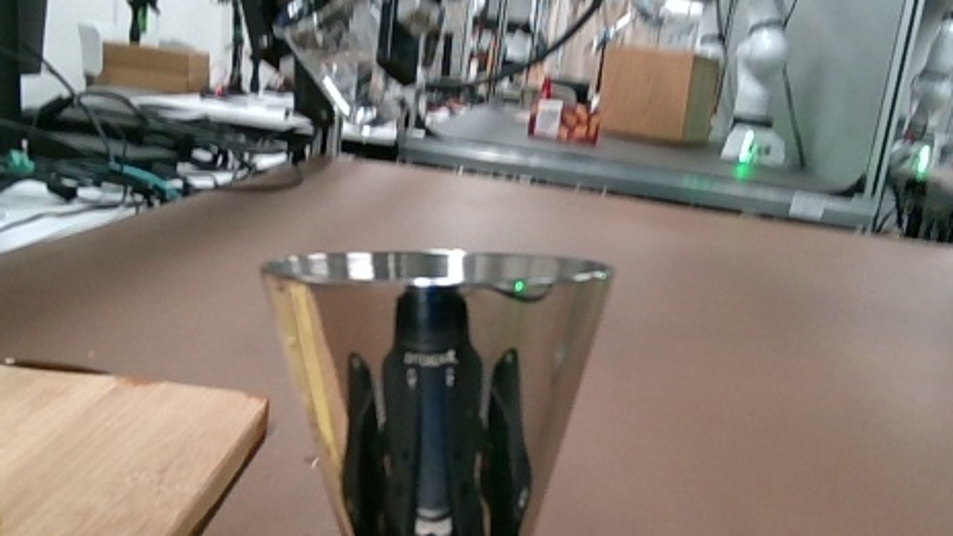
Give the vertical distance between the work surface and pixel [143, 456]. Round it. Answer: 2 centimetres.
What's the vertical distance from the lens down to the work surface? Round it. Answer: 19 centimetres.
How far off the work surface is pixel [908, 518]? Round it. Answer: 0 centimetres.
